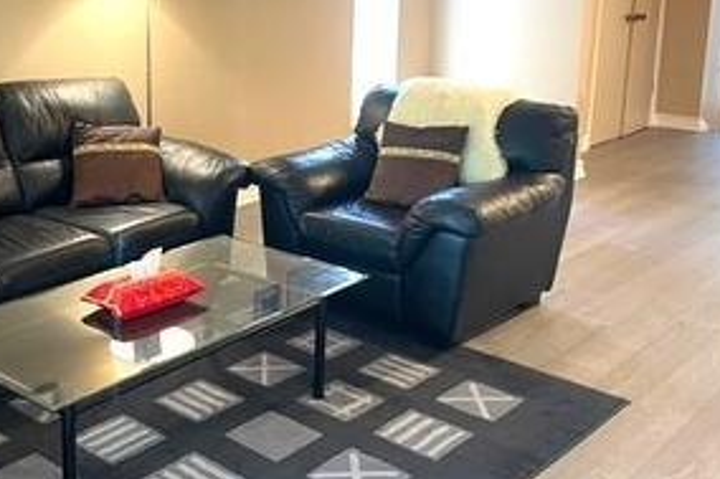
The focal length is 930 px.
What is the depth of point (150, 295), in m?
2.773
